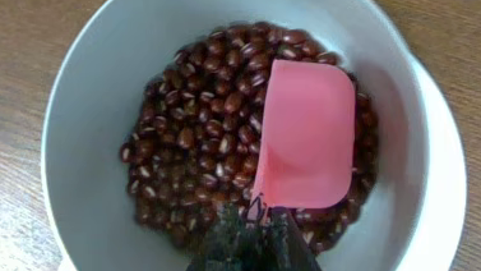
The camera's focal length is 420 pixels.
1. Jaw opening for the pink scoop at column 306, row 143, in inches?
1 inch
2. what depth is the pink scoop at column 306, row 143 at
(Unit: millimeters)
109 millimeters
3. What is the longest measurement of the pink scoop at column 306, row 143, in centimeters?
4 centimeters
